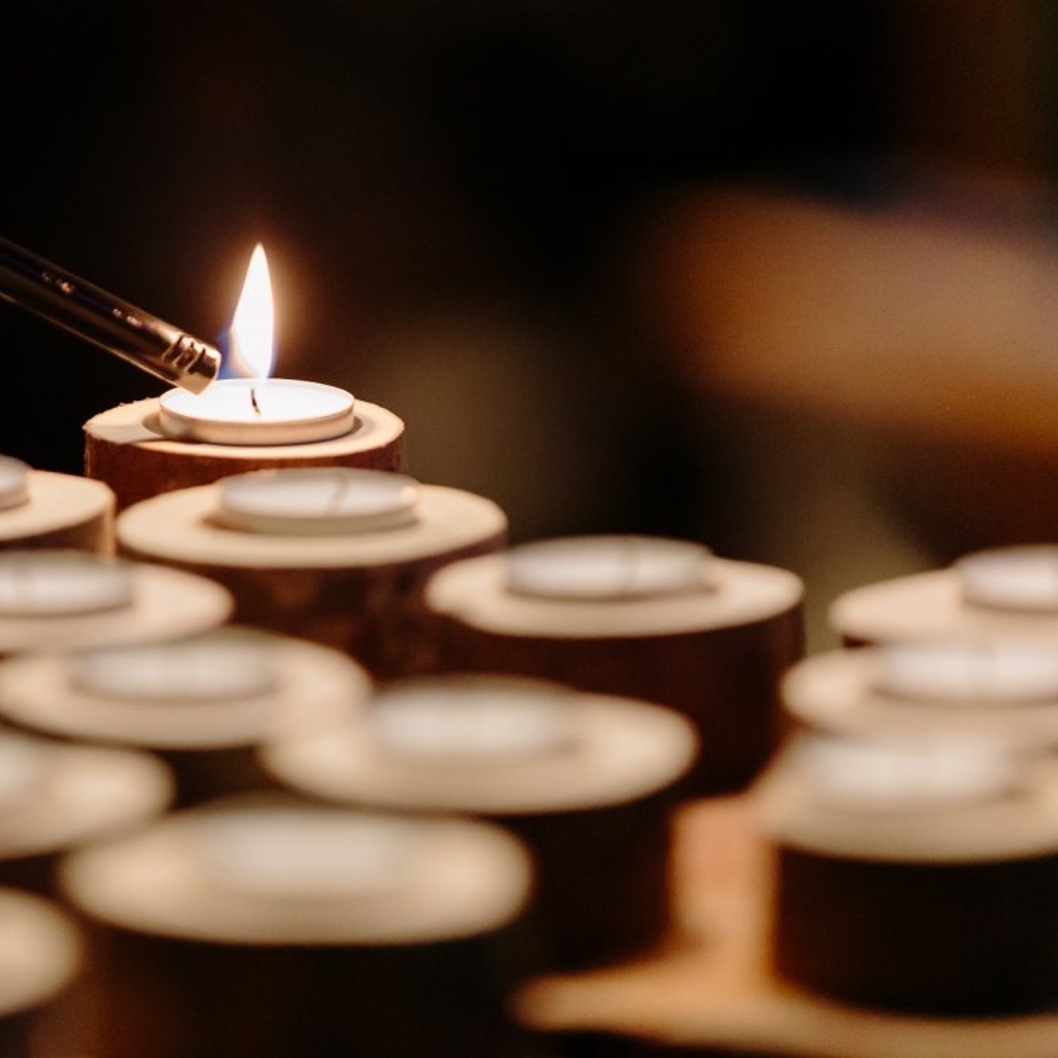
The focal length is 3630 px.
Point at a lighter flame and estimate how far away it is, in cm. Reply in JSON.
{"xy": [254, 322], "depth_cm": 82.0}
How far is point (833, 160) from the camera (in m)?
1.077
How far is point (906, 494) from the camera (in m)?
1.071
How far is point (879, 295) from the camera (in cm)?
106.9
